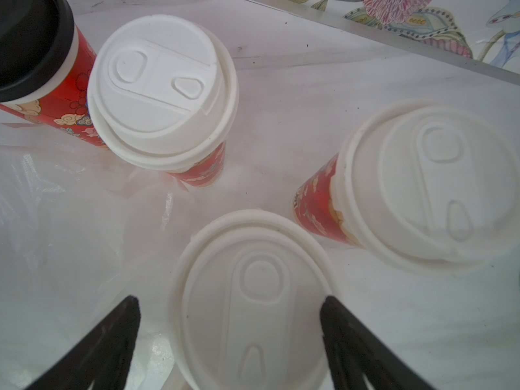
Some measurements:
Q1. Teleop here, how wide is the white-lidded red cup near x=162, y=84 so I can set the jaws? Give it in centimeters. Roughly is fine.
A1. 8

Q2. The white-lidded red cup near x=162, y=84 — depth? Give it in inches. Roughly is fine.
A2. 5

